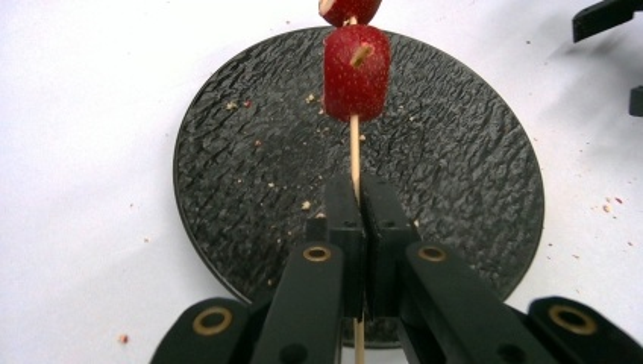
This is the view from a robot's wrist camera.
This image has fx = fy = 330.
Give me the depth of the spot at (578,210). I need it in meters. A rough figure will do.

About 0.21 m.

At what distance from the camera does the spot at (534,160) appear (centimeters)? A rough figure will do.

I'd say 19 cm.

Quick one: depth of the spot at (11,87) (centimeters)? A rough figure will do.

21 cm from the camera.

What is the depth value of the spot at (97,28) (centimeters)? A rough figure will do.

About 24 cm.

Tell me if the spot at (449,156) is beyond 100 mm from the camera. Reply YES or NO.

YES

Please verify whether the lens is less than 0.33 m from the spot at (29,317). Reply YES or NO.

YES

